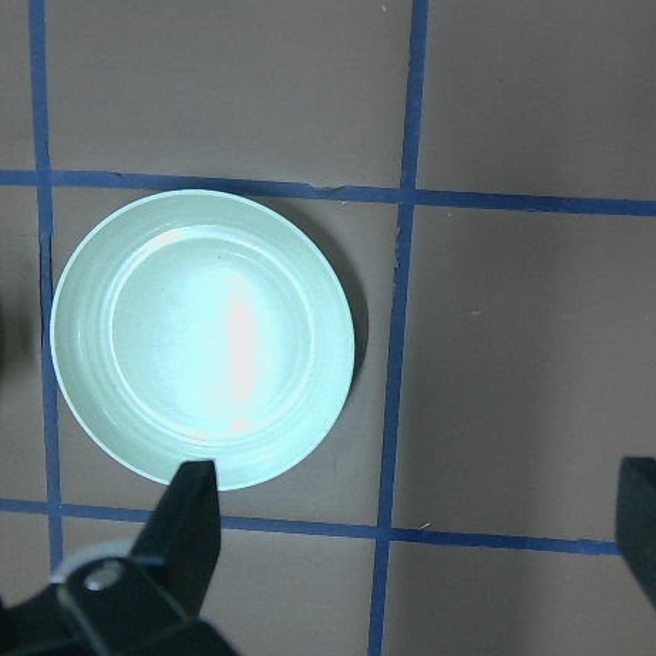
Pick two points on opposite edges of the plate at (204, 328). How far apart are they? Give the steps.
Real size ≈ 19.4 cm
Edge pixels: (52, 321), (353, 355)
Size in the image = √((353 - 52)² + (355 - 321)²) = 303 px
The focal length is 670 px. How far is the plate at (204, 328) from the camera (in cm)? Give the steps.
Distance = focal length × real size / size in the image = 670 × 19.4 / 303 = 42.9 cm
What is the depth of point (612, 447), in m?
0.453
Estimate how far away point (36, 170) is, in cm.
43.2
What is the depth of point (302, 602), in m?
0.487
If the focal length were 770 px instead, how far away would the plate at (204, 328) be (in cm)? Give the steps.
Distance = focal length × real size / size in the image = 770 × 19.4 / 303 = 49.3 cm
